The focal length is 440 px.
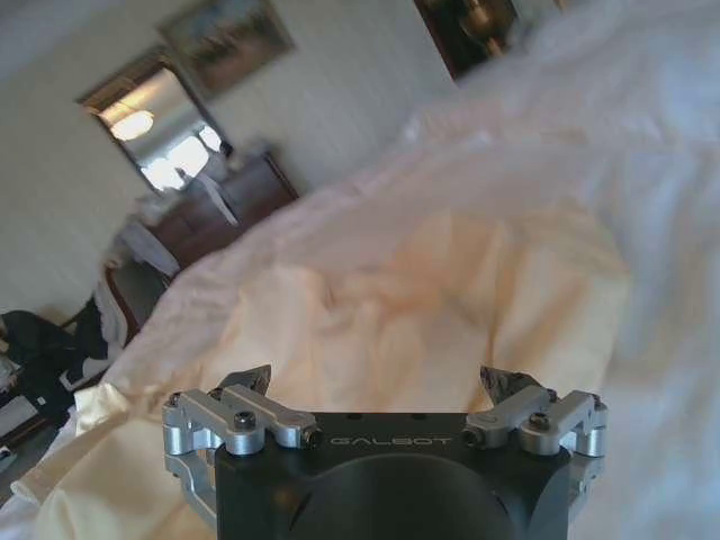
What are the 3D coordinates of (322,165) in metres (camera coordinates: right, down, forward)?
(-0.264, -0.877, 3.610)

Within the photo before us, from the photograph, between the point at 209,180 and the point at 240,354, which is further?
the point at 209,180

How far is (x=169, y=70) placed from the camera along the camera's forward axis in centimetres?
322.6

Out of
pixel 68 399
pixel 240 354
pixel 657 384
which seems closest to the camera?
pixel 657 384

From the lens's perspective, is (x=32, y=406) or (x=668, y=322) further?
(x=32, y=406)

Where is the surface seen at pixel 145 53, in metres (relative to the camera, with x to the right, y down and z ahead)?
(-1.532, -1.612, 3.201)

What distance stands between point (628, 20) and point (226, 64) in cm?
316.6

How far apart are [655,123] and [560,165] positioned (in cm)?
11.6

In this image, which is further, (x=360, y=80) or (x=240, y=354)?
(x=360, y=80)

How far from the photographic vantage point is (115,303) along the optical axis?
2923 millimetres

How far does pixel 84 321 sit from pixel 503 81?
3.293 m

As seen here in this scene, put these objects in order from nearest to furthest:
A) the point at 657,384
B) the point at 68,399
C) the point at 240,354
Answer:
the point at 657,384
the point at 240,354
the point at 68,399

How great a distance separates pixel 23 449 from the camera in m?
3.472

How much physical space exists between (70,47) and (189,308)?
3.074 meters

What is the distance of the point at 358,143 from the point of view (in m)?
3.604

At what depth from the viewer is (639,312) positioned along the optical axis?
0.953 ft

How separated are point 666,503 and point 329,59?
3675 millimetres

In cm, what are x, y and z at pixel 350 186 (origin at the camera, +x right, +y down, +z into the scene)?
(-1.3, -27.5, 140.0)

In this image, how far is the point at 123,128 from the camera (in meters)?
3.277

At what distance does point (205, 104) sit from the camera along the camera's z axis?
334.9cm

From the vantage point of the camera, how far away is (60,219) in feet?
11.219

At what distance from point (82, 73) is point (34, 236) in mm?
1310

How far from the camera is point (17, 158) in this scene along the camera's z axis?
3261 mm
